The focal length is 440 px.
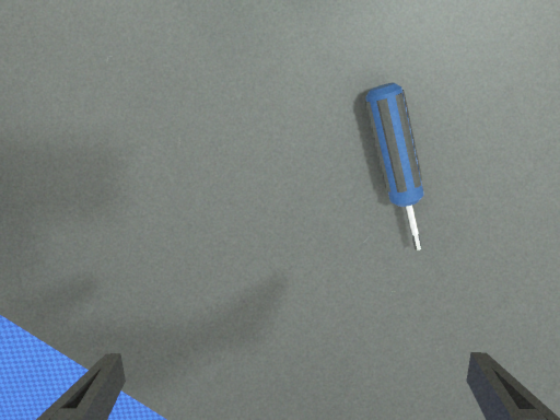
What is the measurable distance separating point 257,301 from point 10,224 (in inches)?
6.04

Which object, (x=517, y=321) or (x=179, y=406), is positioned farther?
(x=179, y=406)

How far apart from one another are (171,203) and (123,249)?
4.3cm

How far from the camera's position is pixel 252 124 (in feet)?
0.783

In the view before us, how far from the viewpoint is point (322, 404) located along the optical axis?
302mm

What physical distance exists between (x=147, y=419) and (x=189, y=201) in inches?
55.17

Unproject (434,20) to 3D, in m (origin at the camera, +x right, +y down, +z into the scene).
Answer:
(0.079, -0.096, 0.222)

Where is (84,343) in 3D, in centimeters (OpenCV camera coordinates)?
(-12.7, 8.7, 28.4)

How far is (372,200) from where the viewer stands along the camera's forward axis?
254 millimetres

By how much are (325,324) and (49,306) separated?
175 mm

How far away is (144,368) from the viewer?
0.955ft

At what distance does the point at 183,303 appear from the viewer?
275mm

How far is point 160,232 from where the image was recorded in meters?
0.259

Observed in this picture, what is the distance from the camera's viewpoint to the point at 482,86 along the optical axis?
0.233 metres

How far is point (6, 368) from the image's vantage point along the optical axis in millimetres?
1345

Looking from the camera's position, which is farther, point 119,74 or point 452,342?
point 452,342

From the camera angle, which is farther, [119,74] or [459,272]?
[459,272]
